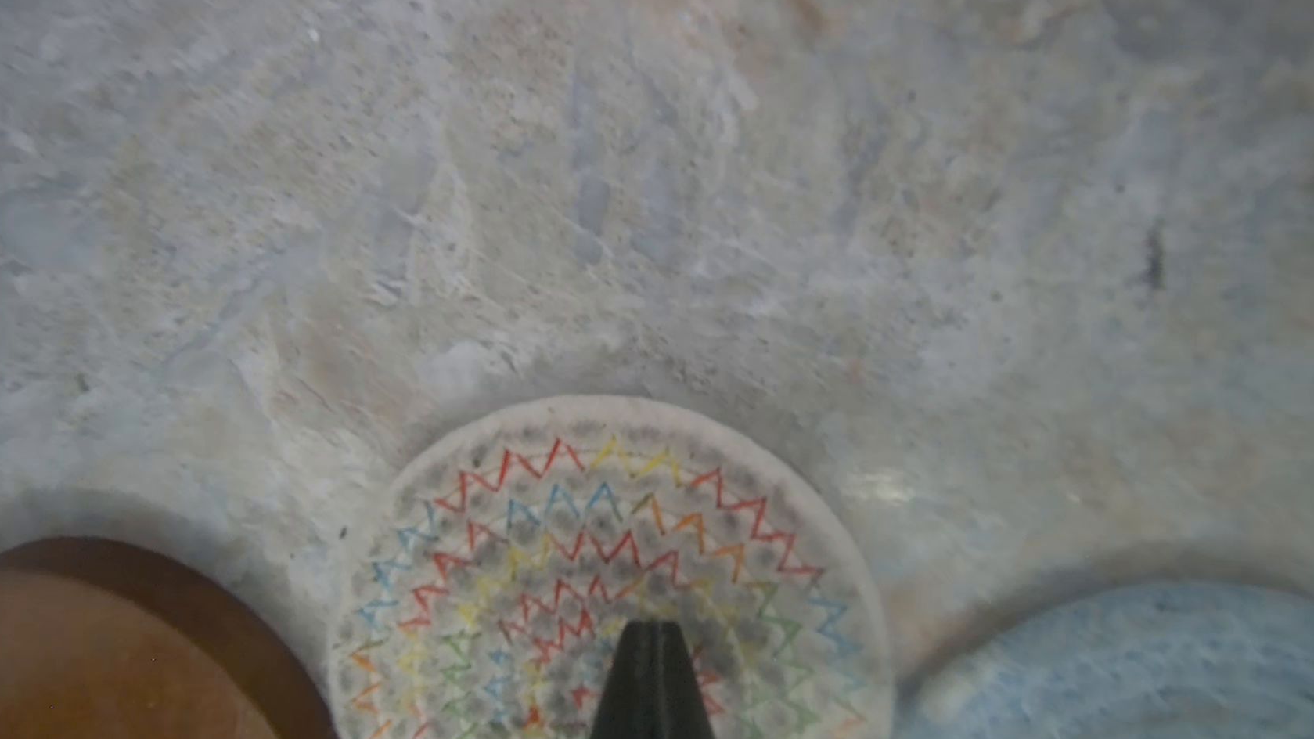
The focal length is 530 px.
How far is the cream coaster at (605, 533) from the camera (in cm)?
10.5
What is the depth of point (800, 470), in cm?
9.5
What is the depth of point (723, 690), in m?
0.103
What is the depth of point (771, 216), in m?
0.088
